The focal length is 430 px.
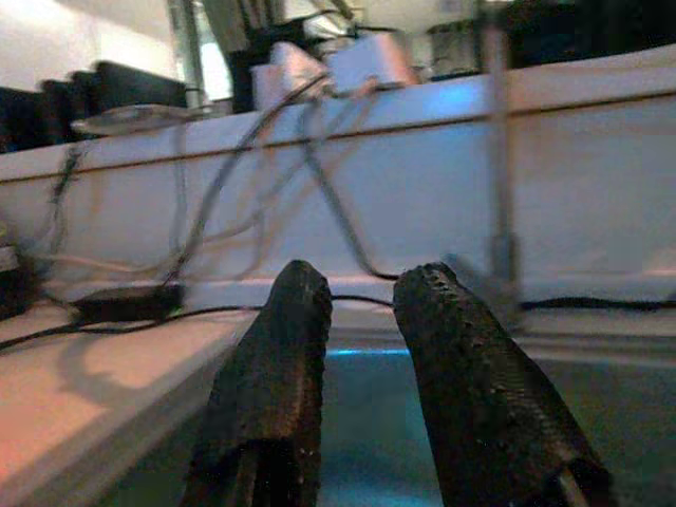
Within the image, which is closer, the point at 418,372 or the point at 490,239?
the point at 418,372

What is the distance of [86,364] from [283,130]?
1.033ft

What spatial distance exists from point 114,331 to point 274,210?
240 millimetres

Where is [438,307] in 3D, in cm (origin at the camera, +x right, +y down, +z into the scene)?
(1.9, 1.1, 8.1)

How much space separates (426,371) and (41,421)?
367 millimetres

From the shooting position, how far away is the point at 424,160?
0.425 meters

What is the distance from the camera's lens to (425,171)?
1.400 feet

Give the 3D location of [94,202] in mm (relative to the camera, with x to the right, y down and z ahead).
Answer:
(-335, -64, 584)

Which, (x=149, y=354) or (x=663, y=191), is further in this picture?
(x=149, y=354)

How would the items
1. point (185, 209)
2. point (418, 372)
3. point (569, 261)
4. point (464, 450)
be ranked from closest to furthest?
point (464, 450) → point (418, 372) → point (569, 261) → point (185, 209)

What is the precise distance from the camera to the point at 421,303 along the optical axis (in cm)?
9.0

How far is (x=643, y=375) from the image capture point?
32.6 cm

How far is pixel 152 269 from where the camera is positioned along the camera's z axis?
569 mm

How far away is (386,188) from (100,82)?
0.453m

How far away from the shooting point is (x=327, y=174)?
18.10 inches

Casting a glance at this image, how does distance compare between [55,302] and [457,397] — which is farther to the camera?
[55,302]

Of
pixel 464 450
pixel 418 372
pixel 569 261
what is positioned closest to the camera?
pixel 464 450

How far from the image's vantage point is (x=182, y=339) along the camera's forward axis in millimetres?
465

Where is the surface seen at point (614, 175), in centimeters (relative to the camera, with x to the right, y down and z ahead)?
(25.6, -6.7, 38.9)

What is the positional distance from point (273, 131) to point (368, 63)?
4.91 inches

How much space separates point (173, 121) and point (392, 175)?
0.267m

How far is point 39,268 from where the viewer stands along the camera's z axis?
0.643m

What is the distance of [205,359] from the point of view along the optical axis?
0.410 metres
